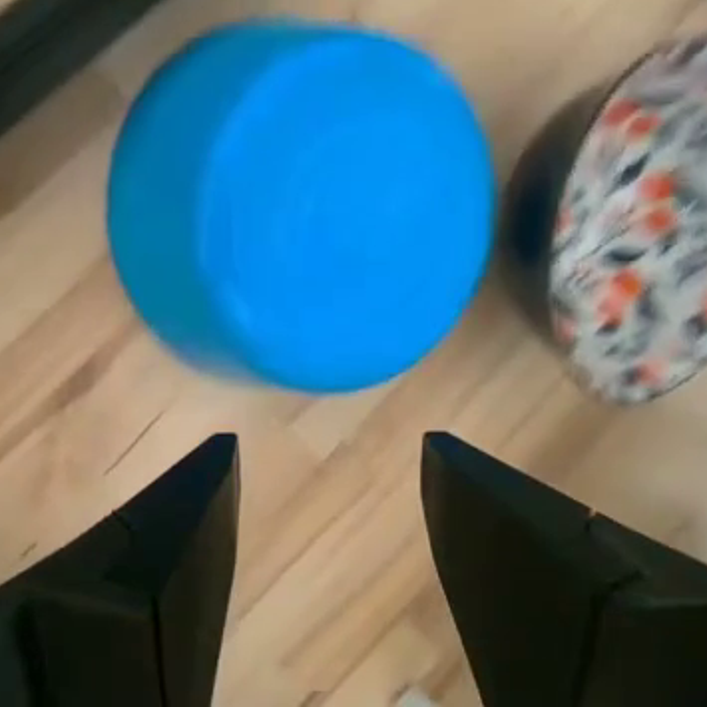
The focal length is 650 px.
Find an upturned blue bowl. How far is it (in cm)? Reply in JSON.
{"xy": [301, 200], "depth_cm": 16.0}
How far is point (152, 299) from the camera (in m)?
0.181
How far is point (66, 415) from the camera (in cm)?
19.2
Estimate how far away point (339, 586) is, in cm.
26.5
